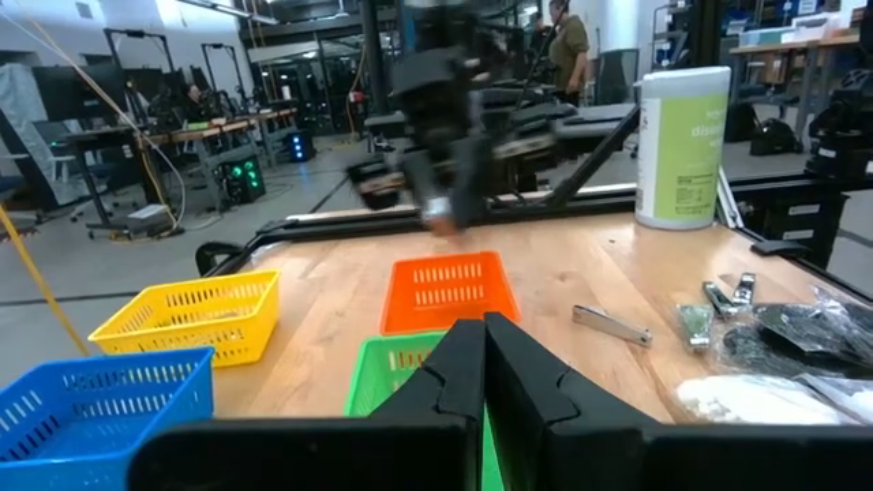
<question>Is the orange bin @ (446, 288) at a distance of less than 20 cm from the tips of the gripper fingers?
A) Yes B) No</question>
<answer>B) No</answer>
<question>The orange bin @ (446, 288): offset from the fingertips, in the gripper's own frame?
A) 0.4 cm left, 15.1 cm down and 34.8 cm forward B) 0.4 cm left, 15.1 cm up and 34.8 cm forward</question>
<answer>A) 0.4 cm left, 15.1 cm down and 34.8 cm forward</answer>
